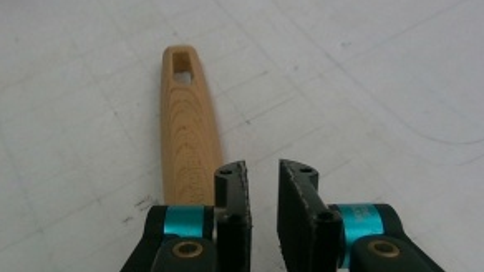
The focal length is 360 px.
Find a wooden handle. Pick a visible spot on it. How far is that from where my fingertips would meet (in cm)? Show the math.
Where the fingertips would meet: at (253, 199), depth ≈ 11.2 cm
Wooden handle: at (193, 155), depth ≈ 12.8 cm
Ahead = object depth - fingertip depth = 12.8 - 11.2 = 1.6 cm
Right of the fingertips ≈ -2.0 cm
Down from the fingertips ≈ -1.5 cm
Total distance = sqrt(ahead^2 + right^2 + down^2) = sqrt(1.6^2 + (-2.0)^2 + (-1.5)^2) = 3.0 cm
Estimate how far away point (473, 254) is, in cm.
13.0
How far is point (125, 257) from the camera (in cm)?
13.2
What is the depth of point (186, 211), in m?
0.083
